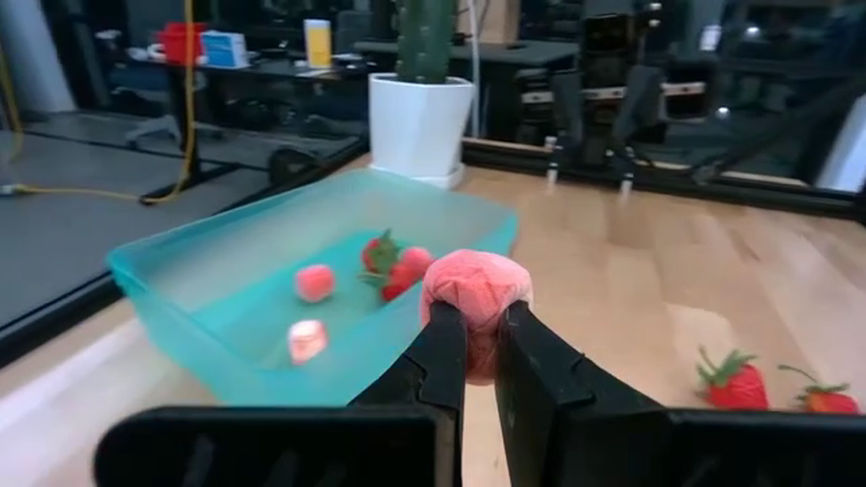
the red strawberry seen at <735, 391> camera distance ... 10.6 in
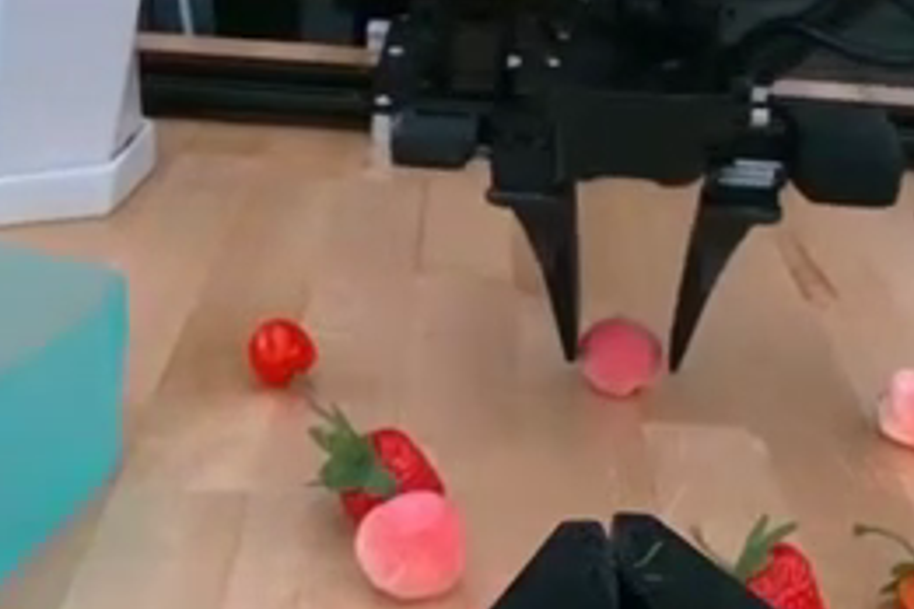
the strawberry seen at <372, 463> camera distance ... 14.6 in
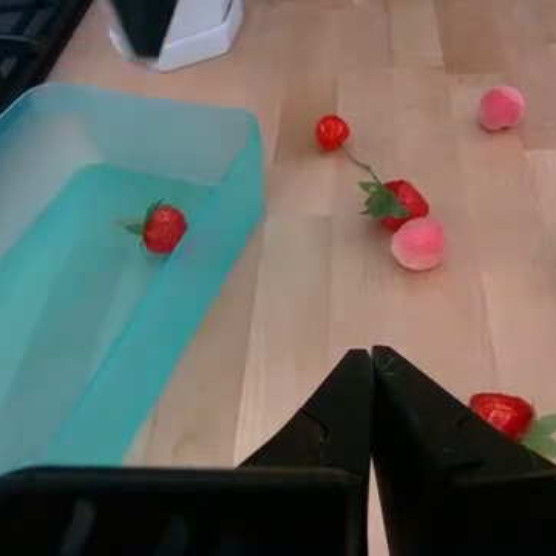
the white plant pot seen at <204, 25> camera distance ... 18.0 in
